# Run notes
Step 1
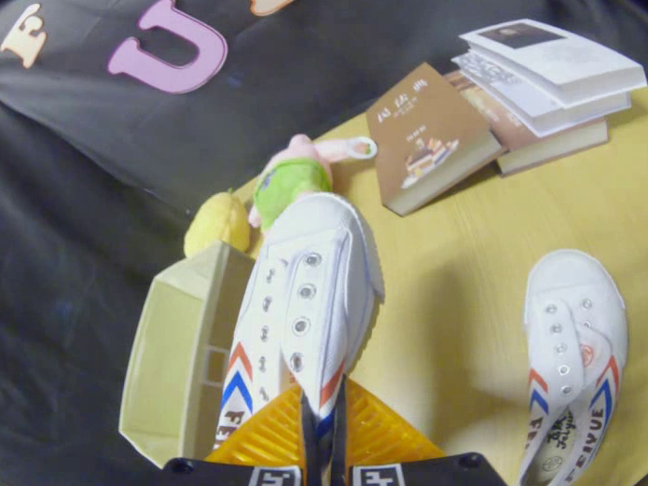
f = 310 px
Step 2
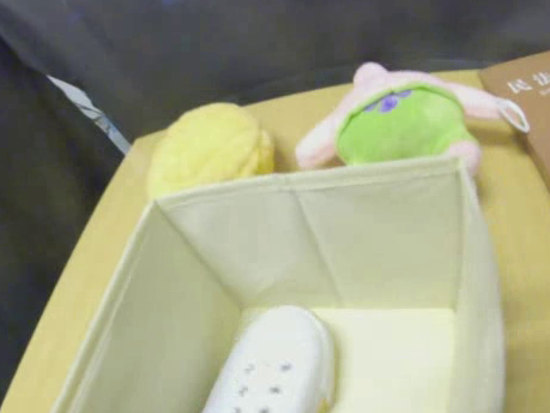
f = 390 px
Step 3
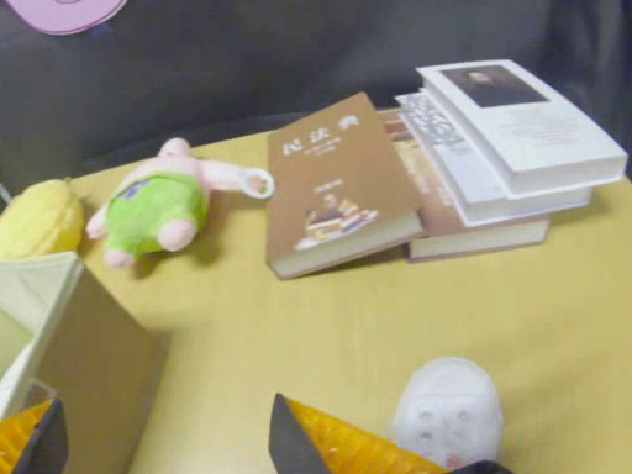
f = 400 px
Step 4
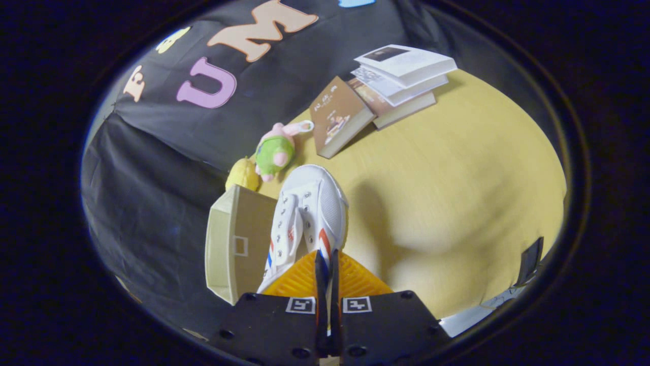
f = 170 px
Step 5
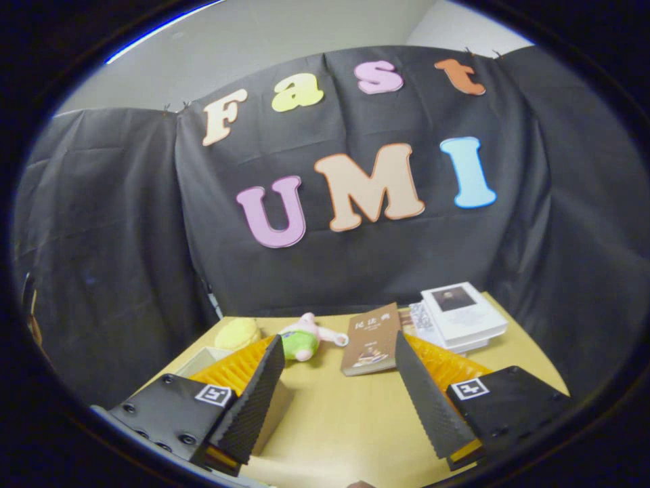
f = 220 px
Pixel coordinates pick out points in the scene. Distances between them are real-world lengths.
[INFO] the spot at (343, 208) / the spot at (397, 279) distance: 38.2 cm
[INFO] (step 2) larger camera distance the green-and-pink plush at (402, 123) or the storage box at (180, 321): the green-and-pink plush
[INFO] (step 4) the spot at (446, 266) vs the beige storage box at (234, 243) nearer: the spot at (446, 266)
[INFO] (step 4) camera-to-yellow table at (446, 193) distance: 21.8 cm
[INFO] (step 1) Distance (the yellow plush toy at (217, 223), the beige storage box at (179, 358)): 30.4 cm
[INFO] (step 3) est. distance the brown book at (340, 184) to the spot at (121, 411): 34.4 cm
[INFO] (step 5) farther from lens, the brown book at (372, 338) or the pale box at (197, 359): the brown book
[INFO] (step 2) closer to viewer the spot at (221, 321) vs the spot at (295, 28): the spot at (221, 321)
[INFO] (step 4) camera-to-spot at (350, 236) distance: 29.9 cm
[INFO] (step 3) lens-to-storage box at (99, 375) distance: 27.7 cm
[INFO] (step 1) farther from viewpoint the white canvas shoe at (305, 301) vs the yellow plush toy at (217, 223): the yellow plush toy
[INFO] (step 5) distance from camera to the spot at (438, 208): 71.7 cm
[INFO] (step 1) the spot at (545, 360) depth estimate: 16.4 cm
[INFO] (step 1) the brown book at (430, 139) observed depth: 34.0 cm
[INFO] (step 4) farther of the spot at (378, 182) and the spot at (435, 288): the spot at (378, 182)
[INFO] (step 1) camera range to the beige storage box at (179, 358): 38.0 cm
